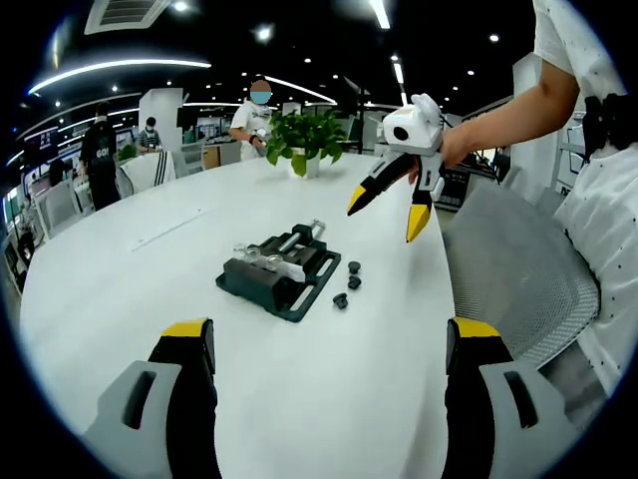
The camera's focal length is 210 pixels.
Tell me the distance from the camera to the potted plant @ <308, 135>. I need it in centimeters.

about 75.8 centimetres

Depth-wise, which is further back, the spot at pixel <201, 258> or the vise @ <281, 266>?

the spot at pixel <201, 258>

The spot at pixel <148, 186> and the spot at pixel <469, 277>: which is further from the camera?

the spot at pixel <148, 186>

